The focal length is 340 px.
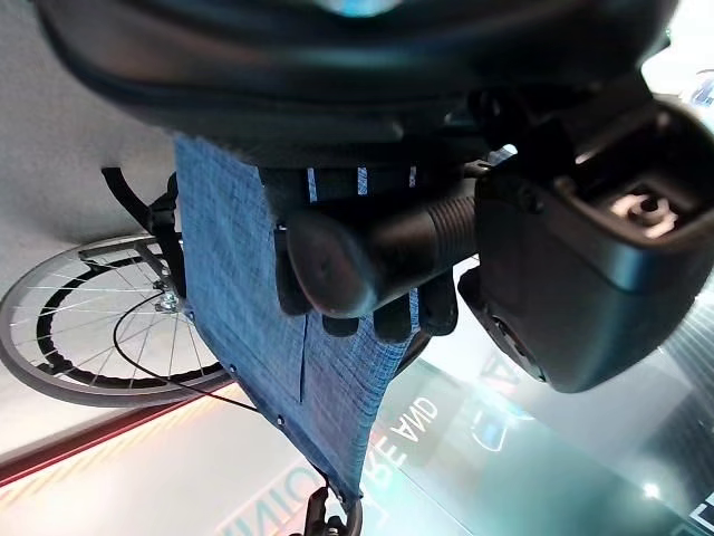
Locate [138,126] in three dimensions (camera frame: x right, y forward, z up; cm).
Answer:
(-50.5, 73.0, 32.9)

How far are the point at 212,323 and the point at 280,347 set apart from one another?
199 millimetres

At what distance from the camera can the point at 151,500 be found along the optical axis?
996mm

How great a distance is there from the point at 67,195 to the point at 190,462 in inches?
35.24

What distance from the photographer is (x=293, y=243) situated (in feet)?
0.352

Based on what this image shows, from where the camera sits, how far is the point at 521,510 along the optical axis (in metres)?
1.217

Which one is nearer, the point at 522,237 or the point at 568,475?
the point at 522,237

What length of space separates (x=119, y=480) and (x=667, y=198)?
1416 mm

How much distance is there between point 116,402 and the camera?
1.604 feet

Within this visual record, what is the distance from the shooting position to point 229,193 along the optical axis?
0.374 metres

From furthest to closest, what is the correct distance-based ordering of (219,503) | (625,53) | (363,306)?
1. (219,503)
2. (363,306)
3. (625,53)

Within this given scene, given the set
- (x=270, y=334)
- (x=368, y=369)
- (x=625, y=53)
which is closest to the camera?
(x=625, y=53)

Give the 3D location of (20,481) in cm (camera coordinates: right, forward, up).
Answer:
(-94.3, 87.6, -54.2)

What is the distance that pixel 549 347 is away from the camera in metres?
0.073

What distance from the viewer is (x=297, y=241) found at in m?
0.106

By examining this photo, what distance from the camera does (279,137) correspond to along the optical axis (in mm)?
64

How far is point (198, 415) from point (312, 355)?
118.7 centimetres

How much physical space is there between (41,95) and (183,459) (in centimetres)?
107.3

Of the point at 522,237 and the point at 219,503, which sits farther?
the point at 219,503

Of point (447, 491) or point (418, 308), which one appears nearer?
point (418, 308)

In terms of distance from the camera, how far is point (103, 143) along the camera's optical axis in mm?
686

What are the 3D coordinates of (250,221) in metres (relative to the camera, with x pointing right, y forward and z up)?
(-0.131, 0.360, 0.062)

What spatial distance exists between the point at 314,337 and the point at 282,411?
189mm
